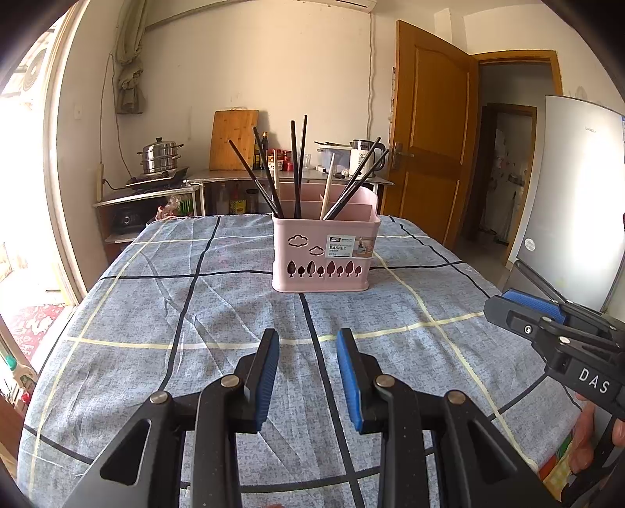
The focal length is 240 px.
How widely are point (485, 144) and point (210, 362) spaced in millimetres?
3523

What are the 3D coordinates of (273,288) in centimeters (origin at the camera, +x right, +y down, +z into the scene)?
(-5.5, 2.2, 35.8)

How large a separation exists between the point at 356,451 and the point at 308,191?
0.354m

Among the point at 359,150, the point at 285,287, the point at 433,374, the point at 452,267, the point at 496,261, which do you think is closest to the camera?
the point at 433,374

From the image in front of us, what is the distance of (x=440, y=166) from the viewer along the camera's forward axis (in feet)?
4.664

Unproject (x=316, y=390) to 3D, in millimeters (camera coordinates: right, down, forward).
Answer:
(6, 112, 210)

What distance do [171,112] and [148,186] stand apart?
0.670 m

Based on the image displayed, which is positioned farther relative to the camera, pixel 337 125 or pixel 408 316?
pixel 337 125

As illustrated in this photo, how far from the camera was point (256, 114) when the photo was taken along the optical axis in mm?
1335

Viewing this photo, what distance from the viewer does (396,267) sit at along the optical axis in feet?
1.422

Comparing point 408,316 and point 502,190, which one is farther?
point 502,190

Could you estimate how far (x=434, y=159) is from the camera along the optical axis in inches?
54.76

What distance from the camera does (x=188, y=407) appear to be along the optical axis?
64 mm

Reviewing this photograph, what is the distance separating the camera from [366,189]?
0.363 meters

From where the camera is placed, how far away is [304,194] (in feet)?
1.213

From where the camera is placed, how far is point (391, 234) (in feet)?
1.924

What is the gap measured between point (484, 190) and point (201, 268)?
3.531 m

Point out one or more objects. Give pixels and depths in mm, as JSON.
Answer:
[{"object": "pale stick", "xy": [327, 188], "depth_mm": 329}, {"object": "worktop", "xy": [164, 313], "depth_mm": 279}, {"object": "pink basket", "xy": [325, 256], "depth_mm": 333}]
